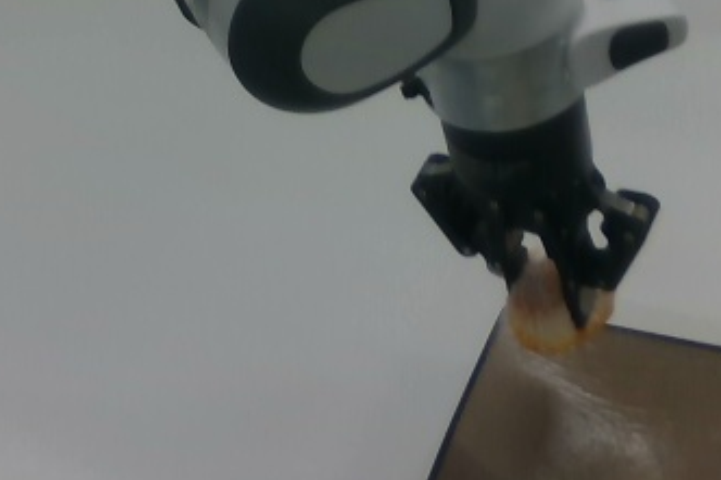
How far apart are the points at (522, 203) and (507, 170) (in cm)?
5.7
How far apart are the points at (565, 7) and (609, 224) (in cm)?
14.9
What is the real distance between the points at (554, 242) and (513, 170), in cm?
7.3
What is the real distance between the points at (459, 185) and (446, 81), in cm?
11.9
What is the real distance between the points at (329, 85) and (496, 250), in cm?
23.6
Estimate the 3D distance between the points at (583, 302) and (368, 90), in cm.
26.1
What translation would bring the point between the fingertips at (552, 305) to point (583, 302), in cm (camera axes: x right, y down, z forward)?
1.1, -0.7, -2.8
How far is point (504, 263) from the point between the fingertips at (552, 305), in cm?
4.9
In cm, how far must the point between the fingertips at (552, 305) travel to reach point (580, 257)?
5.5
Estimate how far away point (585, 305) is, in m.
0.749
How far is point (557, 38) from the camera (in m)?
0.611
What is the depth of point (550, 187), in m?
0.669
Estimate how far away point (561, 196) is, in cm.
69.2
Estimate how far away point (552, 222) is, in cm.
70.0
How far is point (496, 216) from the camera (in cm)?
71.7
